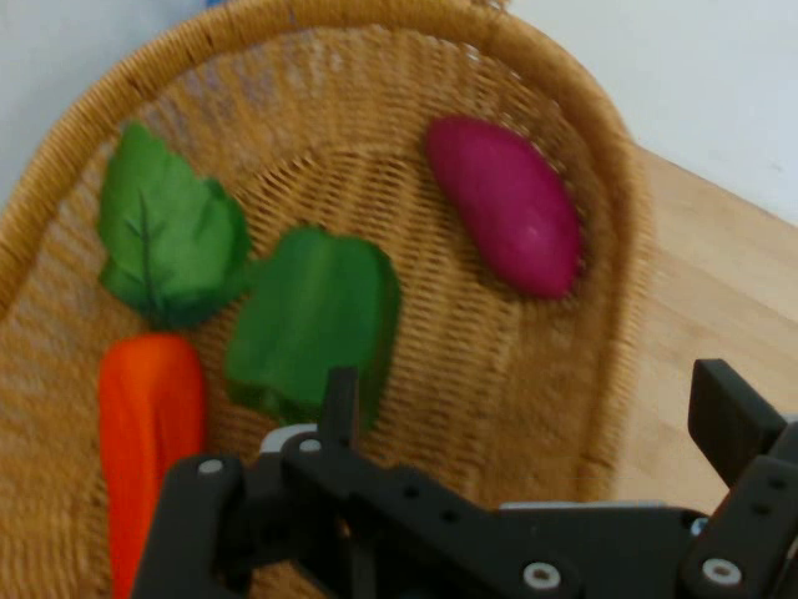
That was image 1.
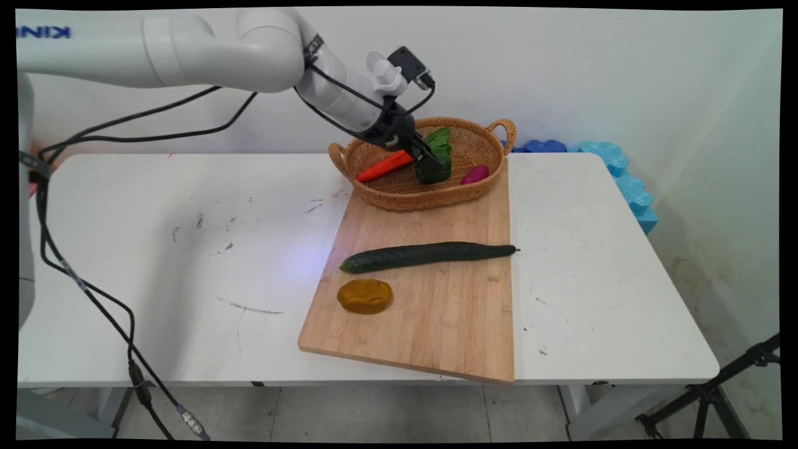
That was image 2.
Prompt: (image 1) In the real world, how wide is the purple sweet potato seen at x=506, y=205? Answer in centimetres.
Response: approx. 4.7 centimeters

